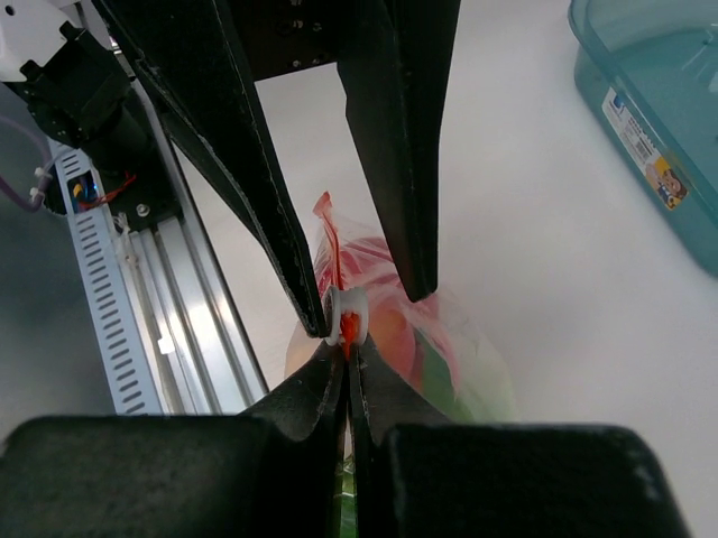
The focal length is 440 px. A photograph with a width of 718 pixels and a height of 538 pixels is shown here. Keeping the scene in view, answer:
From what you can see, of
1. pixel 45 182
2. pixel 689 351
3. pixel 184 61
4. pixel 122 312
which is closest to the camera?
pixel 184 61

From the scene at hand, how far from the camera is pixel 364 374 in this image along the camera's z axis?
0.098 metres

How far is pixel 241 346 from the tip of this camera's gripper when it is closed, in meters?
0.277

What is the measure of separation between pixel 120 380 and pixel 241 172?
38.7 cm

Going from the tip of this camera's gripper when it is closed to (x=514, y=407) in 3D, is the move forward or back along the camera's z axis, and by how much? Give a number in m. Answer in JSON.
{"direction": "forward", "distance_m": 0.210}

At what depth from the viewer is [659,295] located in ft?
1.258

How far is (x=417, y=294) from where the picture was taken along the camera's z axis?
0.373 ft

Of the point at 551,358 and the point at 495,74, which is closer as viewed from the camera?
the point at 551,358

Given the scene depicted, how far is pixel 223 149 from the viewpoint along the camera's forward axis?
0.274 ft

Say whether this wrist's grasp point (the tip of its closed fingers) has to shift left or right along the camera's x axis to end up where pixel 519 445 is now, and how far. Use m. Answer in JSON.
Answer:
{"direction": "right", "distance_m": 0.016}

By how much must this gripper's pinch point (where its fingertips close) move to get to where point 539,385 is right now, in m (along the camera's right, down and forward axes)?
(0.154, 0.073, 0.216)

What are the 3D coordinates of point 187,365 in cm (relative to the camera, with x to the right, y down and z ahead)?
(-15.6, 8.5, 39.9)

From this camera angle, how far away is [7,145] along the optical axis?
524mm

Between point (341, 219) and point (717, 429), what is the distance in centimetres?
36.0

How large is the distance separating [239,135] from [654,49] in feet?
1.916

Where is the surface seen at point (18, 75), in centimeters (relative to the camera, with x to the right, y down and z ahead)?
(-27.0, -15.6, 34.5)

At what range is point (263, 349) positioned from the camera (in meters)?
0.399

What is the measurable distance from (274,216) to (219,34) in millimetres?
35

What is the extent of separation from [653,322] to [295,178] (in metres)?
0.362

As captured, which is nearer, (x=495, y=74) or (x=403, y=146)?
(x=403, y=146)

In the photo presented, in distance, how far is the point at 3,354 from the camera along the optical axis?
42.0 centimetres

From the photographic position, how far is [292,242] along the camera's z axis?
96 millimetres

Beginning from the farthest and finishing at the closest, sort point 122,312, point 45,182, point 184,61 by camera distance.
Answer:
point 45,182 > point 122,312 > point 184,61

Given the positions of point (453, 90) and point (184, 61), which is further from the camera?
point (453, 90)

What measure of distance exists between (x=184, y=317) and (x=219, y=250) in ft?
0.243

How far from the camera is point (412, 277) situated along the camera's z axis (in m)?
0.112

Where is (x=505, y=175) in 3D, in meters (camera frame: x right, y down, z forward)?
(0.149, -0.099, 0.444)
